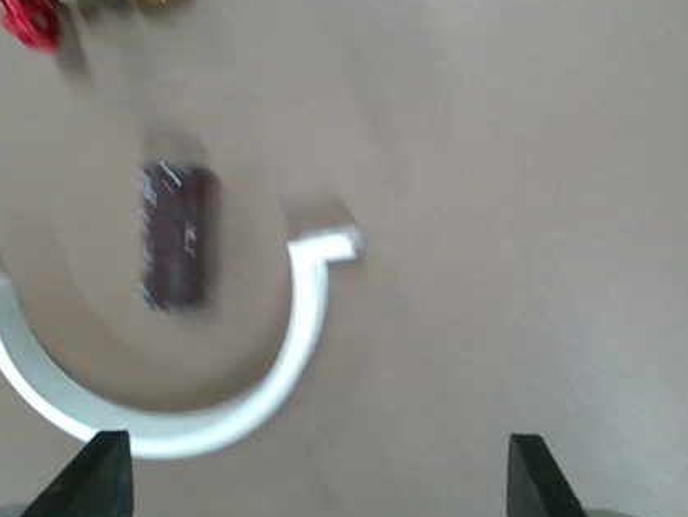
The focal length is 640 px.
Q: In the camera image, if the gripper moves a little to the right, is it moving away from or toward the capacitor at column 175, row 235?
Options: away from | toward
A: away from
Q: Suppose wrapping paper unrolled sideways across the frame reached the red handwheel at column 38, row 17 first and the capacitor at column 175, row 235 second. Which edge, right or left, did it start at?
Options: left | right
A: left
Q: If the red handwheel at column 38, row 17 were pushed a little toward the left edge of the frame, would it get farther from the centre?
Options: yes | no
A: yes
